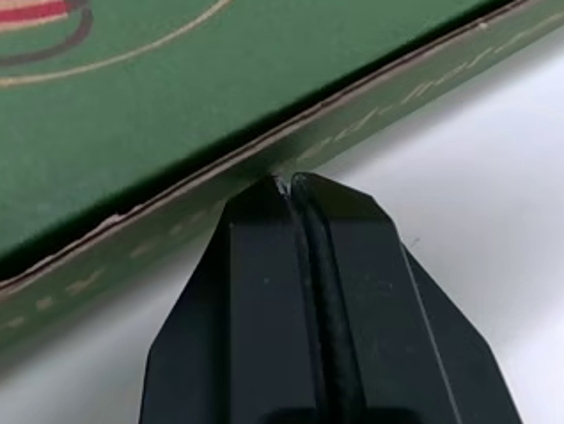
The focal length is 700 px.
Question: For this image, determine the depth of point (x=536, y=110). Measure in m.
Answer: roughly 0.142 m

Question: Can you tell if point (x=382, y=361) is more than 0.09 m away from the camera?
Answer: nope

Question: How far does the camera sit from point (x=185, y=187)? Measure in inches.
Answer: roughly 3.1 in

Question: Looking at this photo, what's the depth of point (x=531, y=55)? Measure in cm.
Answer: roughly 14.3 cm

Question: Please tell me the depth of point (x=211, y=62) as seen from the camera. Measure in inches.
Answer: roughly 3.0 in

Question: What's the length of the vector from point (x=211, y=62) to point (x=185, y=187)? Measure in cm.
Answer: roughly 1.4 cm

